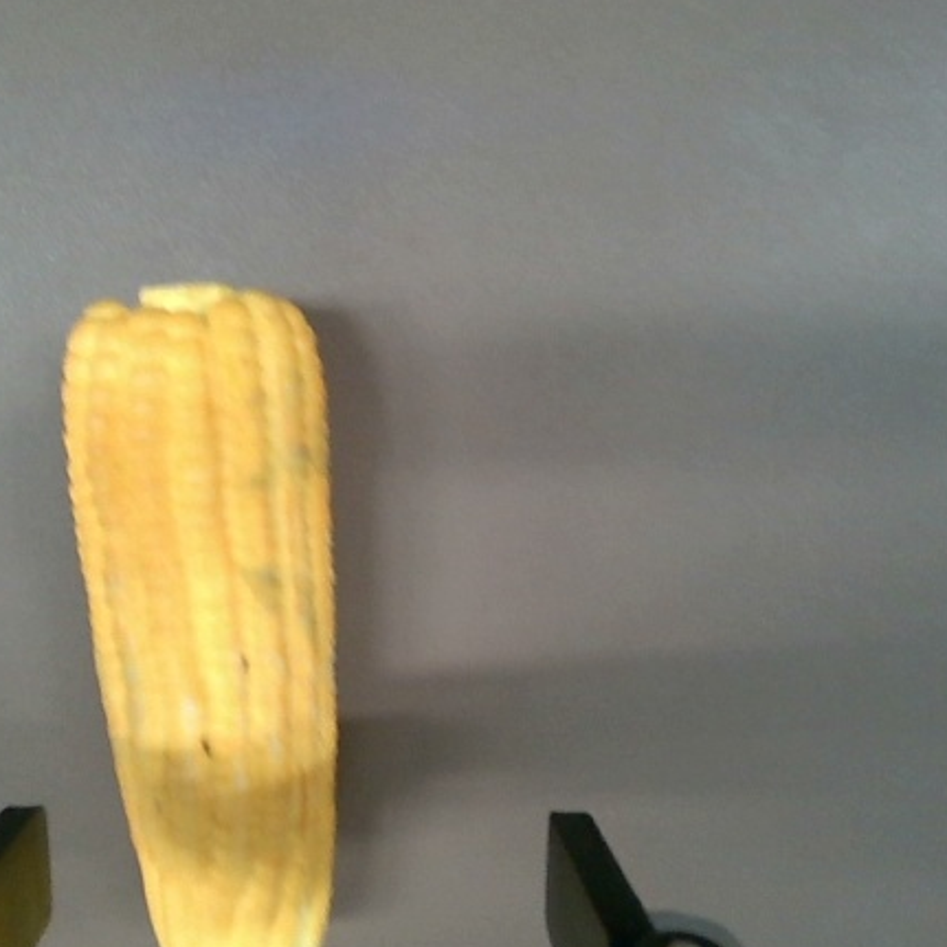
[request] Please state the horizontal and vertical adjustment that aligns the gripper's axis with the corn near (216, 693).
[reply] Left 0.016 meters, up 0.029 meters.
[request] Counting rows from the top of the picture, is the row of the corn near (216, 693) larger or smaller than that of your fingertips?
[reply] Smaller.
